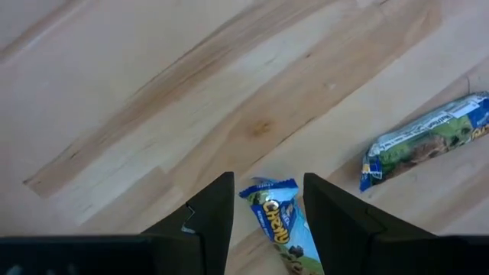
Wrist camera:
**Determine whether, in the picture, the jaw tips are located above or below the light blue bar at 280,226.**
above

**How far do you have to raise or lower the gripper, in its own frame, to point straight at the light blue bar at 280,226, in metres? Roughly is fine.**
0.06m down

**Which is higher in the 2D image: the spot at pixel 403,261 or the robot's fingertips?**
the robot's fingertips

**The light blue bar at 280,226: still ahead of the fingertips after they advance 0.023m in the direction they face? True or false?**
true

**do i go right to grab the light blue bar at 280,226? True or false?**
true

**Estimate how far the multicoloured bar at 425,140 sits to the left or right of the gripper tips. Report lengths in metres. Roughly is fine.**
0.11m to the right

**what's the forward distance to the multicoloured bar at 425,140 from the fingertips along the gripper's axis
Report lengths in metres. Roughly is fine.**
0.06m

